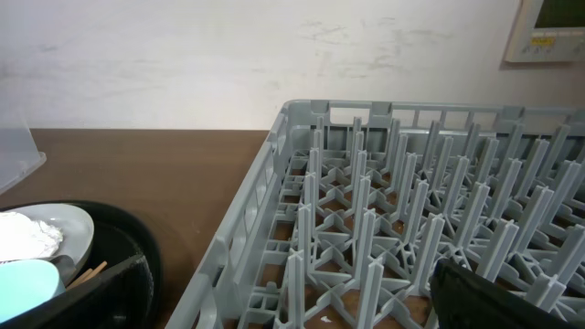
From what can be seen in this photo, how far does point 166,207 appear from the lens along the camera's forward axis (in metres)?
0.408

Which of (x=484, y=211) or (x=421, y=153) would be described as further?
(x=421, y=153)

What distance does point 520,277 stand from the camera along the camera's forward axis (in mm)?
288

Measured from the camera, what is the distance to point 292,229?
1.167ft

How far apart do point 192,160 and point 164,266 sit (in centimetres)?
24.4

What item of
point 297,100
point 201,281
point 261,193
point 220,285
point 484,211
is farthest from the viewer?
point 297,100

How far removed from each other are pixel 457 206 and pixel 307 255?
0.739ft

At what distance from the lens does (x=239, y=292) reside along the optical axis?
234 mm

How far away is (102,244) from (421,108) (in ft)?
1.565

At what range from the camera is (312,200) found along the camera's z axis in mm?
307

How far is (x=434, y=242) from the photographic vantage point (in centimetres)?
24.5

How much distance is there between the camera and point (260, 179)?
0.307m

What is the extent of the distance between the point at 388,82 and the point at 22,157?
0.656 meters

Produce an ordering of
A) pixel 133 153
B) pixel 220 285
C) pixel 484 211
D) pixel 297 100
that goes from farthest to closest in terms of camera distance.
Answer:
pixel 133 153, pixel 297 100, pixel 484 211, pixel 220 285

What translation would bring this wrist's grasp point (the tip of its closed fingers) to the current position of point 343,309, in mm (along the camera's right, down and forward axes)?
(45, 88, 155)

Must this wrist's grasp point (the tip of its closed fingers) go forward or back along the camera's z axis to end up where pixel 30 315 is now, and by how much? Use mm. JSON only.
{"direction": "back", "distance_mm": 36}

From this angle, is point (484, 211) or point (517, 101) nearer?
point (484, 211)

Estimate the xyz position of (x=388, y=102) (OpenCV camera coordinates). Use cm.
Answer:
(15.7, -9.7, 47.0)

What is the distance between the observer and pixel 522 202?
392 mm

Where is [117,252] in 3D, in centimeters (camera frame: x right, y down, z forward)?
(-19.3, 9.9, 32.9)

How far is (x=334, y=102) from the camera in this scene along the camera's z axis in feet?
1.570

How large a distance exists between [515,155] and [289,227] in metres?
0.387

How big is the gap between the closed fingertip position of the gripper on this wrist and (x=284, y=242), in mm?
231

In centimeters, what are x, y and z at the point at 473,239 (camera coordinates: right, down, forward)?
(20.0, 8.3, 32.0)

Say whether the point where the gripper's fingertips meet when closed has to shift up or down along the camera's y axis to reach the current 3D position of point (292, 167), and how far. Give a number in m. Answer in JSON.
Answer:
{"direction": "up", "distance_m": 0.029}

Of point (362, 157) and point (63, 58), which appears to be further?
point (63, 58)

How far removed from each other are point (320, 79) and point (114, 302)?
1.815 ft
